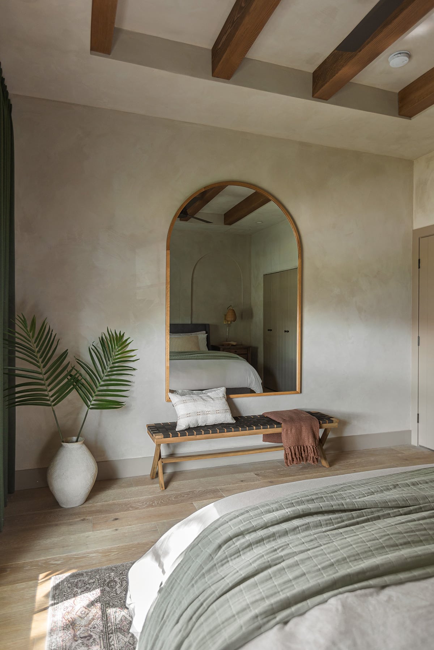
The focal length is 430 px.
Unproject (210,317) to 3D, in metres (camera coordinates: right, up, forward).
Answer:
(-0.05, 0.06, 3.47)

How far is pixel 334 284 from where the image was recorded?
12.7 ft

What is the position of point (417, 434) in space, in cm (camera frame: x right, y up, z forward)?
(194, -106, 412)

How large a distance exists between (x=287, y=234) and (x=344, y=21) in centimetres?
159

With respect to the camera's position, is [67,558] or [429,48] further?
[429,48]

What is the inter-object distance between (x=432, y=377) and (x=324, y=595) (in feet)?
11.3

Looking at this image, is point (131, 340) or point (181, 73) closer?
point (181, 73)

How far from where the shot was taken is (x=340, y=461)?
11.9 ft

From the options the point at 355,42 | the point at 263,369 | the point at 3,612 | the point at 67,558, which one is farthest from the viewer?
the point at 263,369

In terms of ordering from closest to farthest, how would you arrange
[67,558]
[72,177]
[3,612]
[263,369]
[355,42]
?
1. [3,612]
2. [67,558]
3. [355,42]
4. [72,177]
5. [263,369]

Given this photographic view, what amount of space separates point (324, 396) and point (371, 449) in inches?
28.3

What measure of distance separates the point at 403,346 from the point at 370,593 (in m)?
3.48

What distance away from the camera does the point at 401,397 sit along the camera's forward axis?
13.7 feet

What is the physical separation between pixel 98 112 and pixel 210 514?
289 centimetres

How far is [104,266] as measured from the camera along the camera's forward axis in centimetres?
318

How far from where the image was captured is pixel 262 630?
3.13 feet

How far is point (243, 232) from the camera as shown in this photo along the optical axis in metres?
3.57

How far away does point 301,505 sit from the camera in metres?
1.40

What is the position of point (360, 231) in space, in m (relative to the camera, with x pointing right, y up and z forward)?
(1.34, 0.87, 3.97)

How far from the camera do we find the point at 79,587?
6.24ft

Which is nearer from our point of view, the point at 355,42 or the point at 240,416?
the point at 355,42

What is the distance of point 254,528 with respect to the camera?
4.25 feet

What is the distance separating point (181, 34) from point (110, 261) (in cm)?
154
